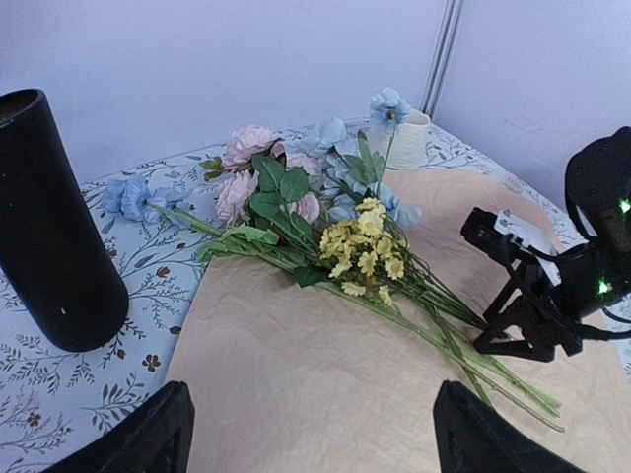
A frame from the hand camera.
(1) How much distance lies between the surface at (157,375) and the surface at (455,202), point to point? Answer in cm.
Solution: 43.7 cm
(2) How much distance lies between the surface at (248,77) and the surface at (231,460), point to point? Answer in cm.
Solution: 50.9 cm
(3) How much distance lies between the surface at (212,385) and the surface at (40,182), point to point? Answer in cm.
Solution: 19.7 cm
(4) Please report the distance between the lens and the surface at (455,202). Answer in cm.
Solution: 46.3 cm
